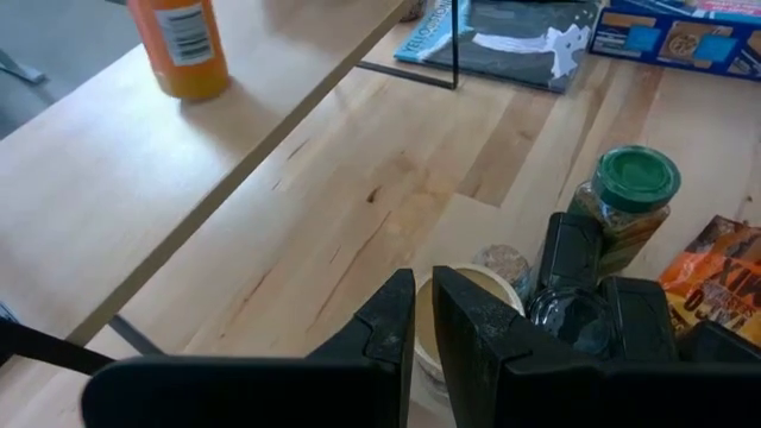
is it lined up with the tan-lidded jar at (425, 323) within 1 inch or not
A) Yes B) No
B
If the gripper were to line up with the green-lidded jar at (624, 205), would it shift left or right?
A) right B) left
A
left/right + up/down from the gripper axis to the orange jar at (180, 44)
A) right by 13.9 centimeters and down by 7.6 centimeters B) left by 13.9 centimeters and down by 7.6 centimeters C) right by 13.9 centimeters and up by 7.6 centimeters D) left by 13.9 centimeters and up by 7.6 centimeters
D
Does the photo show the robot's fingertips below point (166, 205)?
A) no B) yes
B
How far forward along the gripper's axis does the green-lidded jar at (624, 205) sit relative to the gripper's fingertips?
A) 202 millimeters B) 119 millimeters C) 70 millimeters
B
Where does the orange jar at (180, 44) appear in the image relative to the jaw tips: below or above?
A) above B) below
A
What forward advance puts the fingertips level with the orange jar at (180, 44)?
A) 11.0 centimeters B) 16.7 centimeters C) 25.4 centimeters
B
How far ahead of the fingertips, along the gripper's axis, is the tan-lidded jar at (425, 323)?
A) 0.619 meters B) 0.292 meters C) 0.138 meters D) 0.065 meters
D
